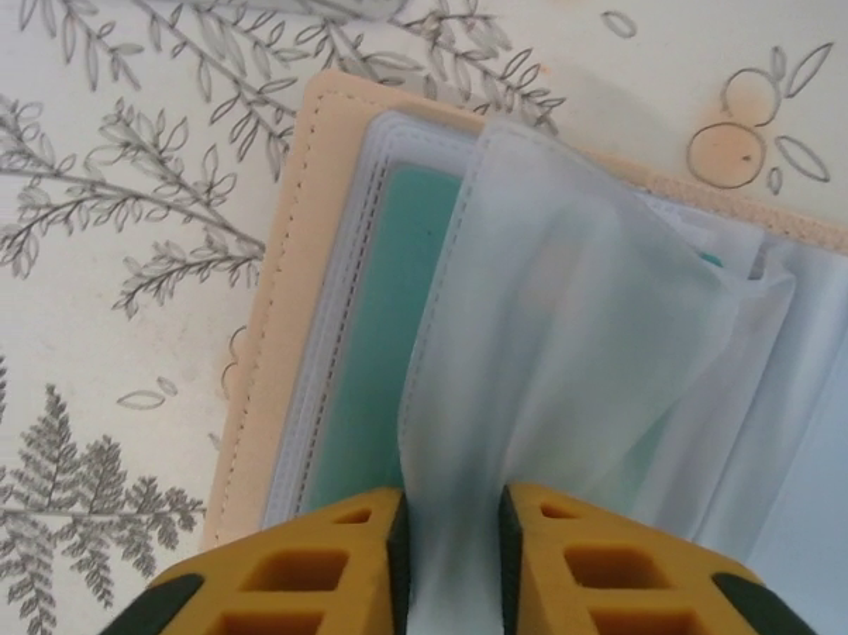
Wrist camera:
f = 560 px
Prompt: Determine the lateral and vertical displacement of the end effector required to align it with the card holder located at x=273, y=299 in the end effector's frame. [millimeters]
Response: 34 mm to the left / 29 mm up

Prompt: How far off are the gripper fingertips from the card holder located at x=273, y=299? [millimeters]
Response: 50 mm

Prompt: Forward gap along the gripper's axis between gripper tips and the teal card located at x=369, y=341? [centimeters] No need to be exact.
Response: 2 cm

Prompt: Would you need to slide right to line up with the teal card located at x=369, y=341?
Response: no

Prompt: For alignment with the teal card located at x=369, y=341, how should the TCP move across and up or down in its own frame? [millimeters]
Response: 15 mm to the left / 23 mm up

